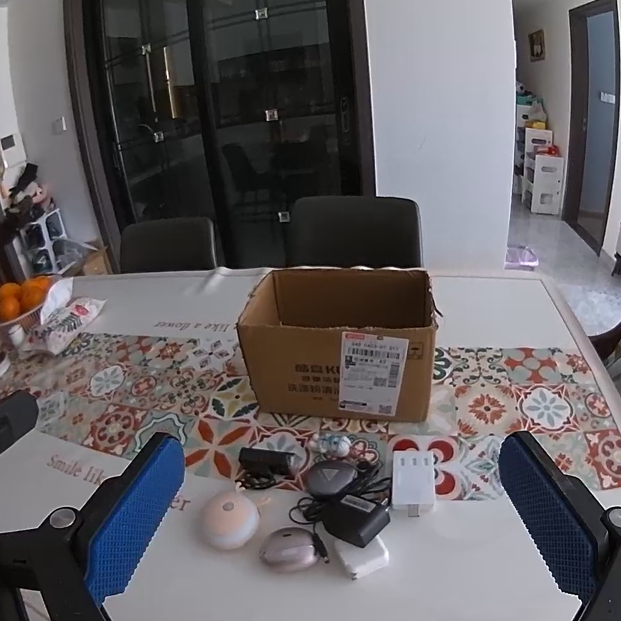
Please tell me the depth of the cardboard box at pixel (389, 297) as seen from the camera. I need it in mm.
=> ~554 mm
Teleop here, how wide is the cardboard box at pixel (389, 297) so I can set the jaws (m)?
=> ~0.231 m
